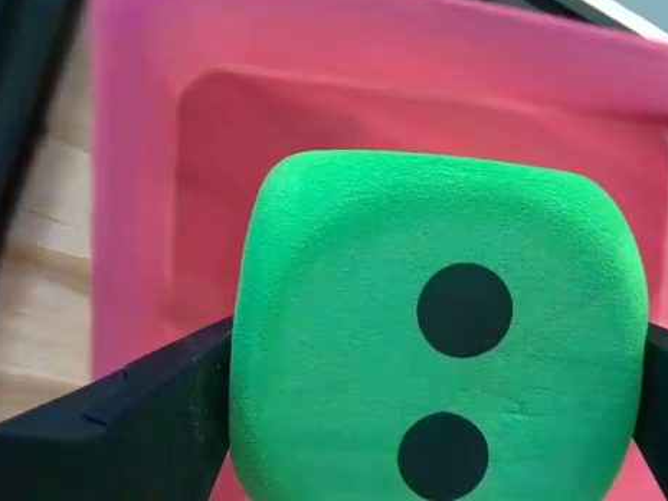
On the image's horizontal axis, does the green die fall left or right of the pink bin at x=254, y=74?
right
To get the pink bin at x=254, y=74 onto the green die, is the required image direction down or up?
down
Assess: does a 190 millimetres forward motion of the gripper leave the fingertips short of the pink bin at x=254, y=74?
nope
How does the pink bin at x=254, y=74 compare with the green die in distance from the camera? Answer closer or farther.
farther
